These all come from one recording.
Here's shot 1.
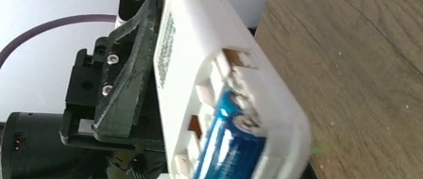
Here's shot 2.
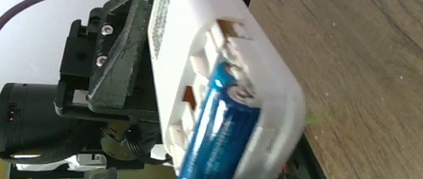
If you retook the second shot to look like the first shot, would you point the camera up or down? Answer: up
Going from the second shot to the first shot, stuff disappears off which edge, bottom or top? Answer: bottom
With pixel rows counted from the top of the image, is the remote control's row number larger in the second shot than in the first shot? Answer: no
